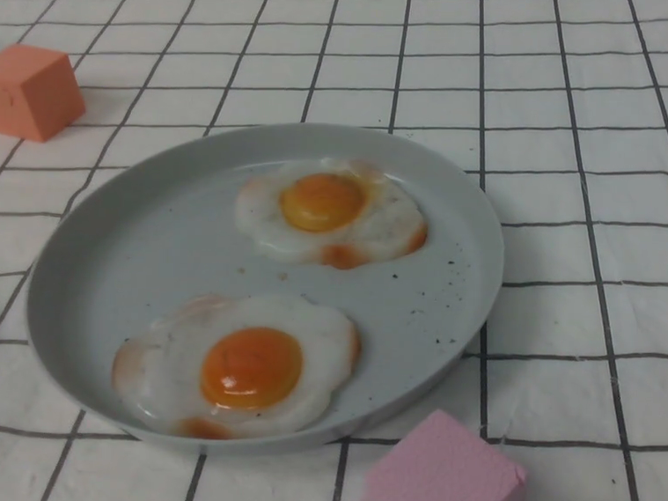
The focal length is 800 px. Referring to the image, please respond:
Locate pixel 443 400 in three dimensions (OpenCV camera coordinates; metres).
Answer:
(0.039, 0.053, 0.281)

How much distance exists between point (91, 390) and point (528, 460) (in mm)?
156

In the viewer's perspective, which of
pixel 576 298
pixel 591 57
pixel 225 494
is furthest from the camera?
pixel 591 57

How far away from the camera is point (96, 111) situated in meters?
0.461

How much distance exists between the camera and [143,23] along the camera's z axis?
540 millimetres

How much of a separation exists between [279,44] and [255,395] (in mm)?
285

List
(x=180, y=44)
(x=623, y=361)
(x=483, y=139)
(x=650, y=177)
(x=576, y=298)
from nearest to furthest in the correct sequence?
(x=623, y=361) → (x=576, y=298) → (x=650, y=177) → (x=483, y=139) → (x=180, y=44)

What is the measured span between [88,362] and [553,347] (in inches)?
6.84

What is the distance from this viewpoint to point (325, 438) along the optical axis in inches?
10.26

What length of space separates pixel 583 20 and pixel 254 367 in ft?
1.095

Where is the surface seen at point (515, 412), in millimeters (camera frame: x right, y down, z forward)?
(63, 57, 273)

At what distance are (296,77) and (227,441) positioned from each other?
10.61 inches

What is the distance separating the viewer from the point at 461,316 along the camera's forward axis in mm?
310

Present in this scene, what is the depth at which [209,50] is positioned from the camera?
1.660ft

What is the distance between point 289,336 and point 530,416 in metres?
0.094

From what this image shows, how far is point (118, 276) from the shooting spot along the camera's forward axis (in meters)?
0.348

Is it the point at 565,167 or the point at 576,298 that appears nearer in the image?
the point at 576,298

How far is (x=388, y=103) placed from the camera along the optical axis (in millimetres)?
441

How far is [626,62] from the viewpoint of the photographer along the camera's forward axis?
17.80 inches

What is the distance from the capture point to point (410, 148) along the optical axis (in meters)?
0.372

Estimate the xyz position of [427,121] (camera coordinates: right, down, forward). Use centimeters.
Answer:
(5.0, -6.9, 42.5)

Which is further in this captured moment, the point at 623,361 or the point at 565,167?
the point at 565,167
